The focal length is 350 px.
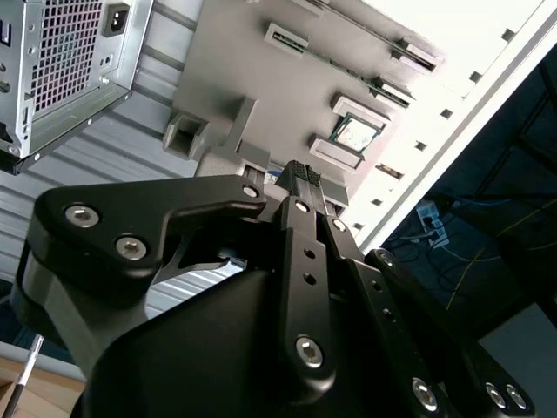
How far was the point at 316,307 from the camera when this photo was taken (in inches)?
3.06

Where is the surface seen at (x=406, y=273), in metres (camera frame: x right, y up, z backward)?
(0.044, -0.023, -0.118)

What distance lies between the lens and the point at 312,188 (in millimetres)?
153

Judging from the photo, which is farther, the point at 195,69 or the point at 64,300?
the point at 195,69

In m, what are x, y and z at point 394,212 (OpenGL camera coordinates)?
(0.140, -0.007, -0.410)

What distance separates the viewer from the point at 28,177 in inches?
16.19

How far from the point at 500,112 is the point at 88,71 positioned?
1.219 m

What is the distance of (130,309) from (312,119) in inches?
11.96

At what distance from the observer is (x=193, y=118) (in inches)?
13.71

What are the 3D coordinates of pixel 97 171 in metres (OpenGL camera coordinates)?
(-0.212, 0.043, -0.402)

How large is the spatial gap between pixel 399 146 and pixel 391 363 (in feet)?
1.073

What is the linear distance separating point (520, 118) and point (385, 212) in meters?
1.002

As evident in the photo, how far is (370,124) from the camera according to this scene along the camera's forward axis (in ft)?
1.100

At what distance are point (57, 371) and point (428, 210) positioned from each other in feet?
4.198

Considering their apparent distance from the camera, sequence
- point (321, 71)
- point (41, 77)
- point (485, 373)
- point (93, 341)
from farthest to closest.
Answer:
1. point (321, 71)
2. point (41, 77)
3. point (485, 373)
4. point (93, 341)

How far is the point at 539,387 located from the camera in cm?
139.4

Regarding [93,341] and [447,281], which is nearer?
[93,341]

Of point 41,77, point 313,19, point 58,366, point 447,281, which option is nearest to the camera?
point 41,77

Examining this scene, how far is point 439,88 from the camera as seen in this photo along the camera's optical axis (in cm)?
33.0

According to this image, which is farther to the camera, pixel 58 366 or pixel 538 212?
pixel 538 212

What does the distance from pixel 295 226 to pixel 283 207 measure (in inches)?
0.54

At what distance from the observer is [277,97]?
0.337 meters

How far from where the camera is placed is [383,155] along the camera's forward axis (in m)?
0.371
